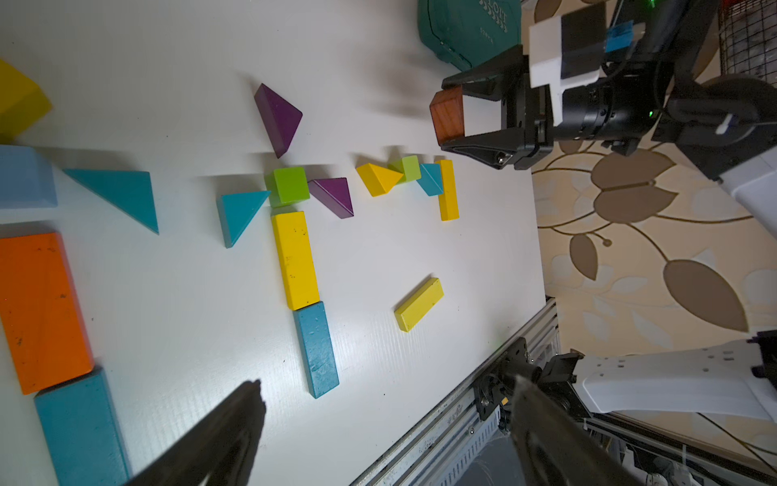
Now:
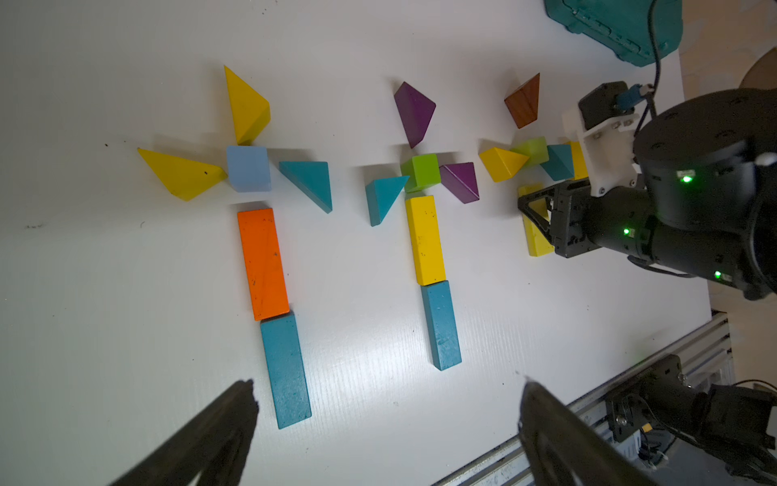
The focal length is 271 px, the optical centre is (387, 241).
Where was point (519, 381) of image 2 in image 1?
[400, 388]
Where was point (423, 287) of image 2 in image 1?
[294, 312]
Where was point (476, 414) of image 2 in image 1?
[357, 432]
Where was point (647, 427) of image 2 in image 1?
[505, 400]
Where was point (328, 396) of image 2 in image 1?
hidden
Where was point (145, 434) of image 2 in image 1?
out of view
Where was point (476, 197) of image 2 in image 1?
[350, 213]
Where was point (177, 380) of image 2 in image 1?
out of view
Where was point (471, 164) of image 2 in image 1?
[344, 180]
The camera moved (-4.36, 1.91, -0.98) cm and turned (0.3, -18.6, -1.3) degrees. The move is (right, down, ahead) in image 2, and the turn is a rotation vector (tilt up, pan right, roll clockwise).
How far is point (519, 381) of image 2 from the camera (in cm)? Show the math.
Same point in image 1: (400, 388)
Lens distortion: small, but non-square pixels can throw off triangulation
Depth ≈ 35.4 cm
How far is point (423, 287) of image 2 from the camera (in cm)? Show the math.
Same point in image 1: (294, 312)
Lens distortion: small
Corrected for the turn = (294, 312) rotated by (-0.3, 18.6, 1.3) degrees = (384, 309)
Disparity in x = 384 − 423 = -39 px
Pixels from centre = 384 − 387 = -3 px
Depth = (focal length × move right − pixels from centre × move ahead) / disparity = (271 × (-4.36) − (-3) × (-0.98)) / (-39) = (-1181.56 − 2.94) / (-39) = -1184.5 / (-39) = 30.4 cm
